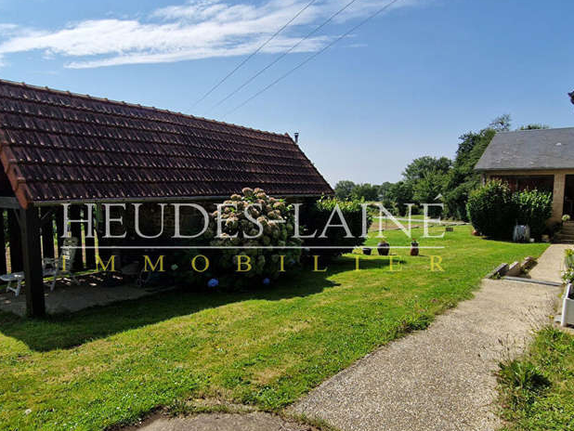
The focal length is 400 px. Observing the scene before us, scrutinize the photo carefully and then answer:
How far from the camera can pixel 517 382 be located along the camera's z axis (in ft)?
15.1

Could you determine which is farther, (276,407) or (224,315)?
(224,315)

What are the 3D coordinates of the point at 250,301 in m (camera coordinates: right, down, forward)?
(-0.80, 1.79, 8.18)

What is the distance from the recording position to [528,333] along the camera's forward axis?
21.2 ft

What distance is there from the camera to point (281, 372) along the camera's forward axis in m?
4.80

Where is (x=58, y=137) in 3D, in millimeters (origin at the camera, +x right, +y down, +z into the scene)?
(-4556, -1515, 7683)

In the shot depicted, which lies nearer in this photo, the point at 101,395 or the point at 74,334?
the point at 101,395

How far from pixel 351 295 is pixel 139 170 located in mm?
5312

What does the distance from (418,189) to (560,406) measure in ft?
144

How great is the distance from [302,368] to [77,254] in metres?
8.74

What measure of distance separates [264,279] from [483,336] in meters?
4.77

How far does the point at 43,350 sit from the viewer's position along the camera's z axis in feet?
17.4

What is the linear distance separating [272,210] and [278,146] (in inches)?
238

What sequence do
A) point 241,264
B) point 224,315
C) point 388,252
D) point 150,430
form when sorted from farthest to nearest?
point 388,252
point 241,264
point 224,315
point 150,430

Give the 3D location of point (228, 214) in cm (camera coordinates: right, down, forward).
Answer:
(-141, -1, 924)

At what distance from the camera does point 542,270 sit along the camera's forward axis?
39.9 feet

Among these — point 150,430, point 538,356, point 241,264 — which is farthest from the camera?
point 241,264

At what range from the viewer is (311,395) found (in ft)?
14.1

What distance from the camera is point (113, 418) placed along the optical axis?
11.9ft

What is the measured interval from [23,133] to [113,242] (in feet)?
12.9

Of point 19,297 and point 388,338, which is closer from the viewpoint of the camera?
point 388,338

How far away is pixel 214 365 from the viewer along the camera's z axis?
4.94 meters

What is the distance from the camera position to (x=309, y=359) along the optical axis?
17.1 ft
